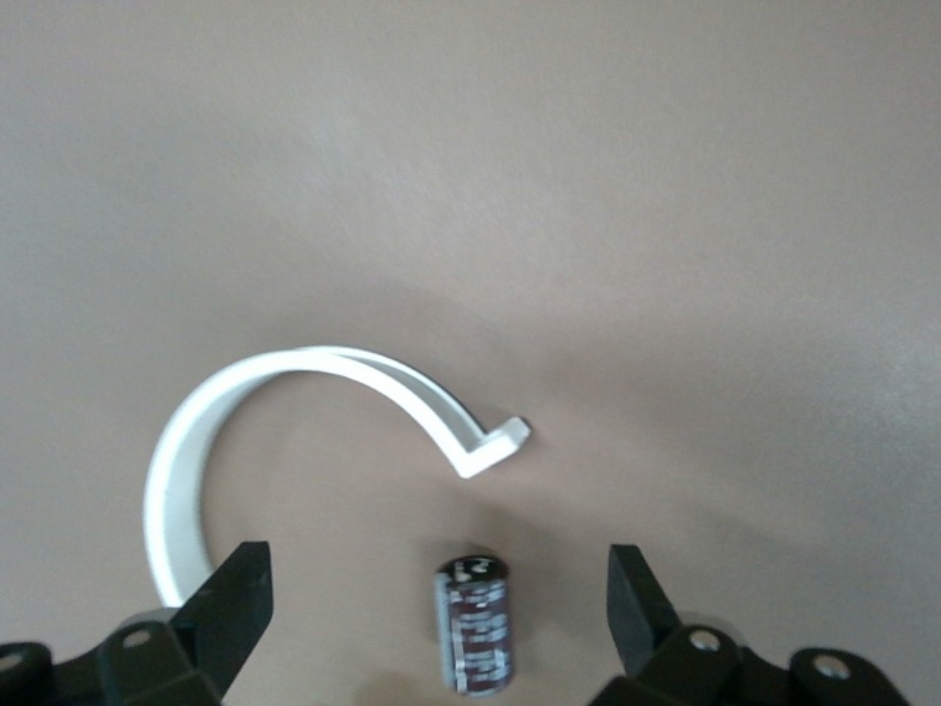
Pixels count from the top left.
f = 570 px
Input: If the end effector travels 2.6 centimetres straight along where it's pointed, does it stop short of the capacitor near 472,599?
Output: yes
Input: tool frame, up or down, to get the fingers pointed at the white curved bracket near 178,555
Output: down
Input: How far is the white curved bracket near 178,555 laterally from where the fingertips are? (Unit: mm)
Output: left: 126 millimetres
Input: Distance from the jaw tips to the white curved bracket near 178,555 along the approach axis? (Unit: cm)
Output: 9.3 centimetres
